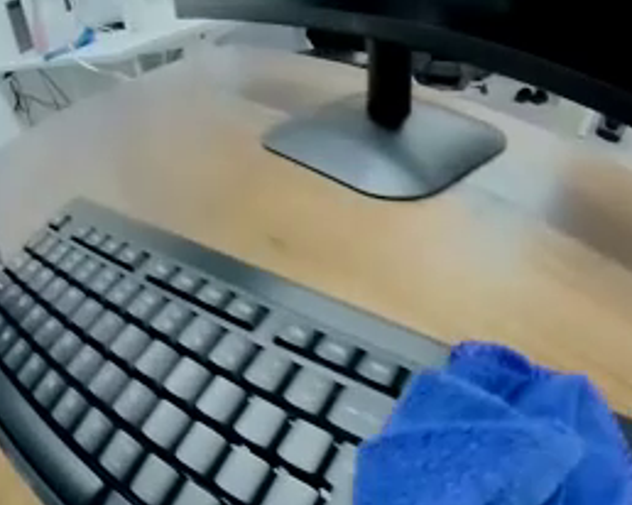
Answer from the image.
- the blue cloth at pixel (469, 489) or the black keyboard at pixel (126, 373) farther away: the black keyboard
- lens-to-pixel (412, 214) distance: 9.8 inches
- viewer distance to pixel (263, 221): 10.1 inches
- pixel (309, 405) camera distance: 5.2 inches
